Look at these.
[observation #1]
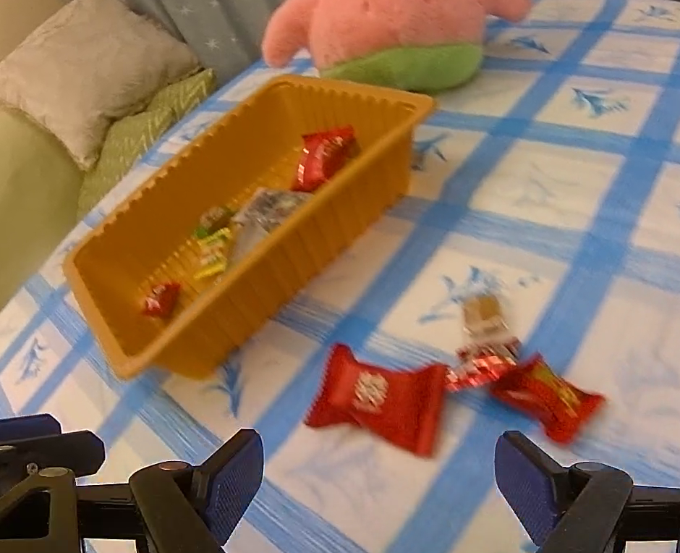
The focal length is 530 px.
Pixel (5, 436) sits 0.206m from the camera.
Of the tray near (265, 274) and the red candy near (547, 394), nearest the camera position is the red candy.
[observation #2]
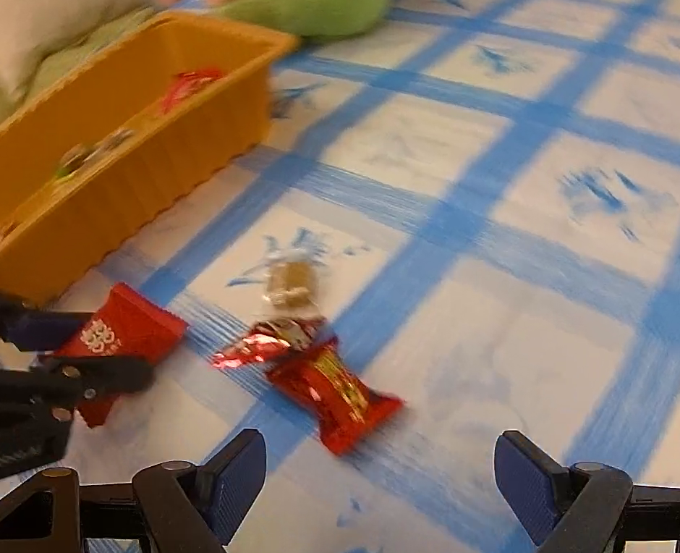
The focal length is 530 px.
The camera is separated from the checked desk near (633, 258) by 0.220m.
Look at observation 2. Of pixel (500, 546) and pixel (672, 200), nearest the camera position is pixel (500, 546).
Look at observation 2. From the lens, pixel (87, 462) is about 0.223m away.
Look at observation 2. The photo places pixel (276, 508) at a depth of 0.188m.
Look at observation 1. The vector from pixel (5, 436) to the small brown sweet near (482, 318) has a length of 0.250m.
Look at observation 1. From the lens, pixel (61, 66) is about 1.147m away.
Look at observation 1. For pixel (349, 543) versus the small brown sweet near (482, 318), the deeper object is the small brown sweet near (482, 318).
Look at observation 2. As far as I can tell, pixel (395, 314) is 0.236m from the camera.
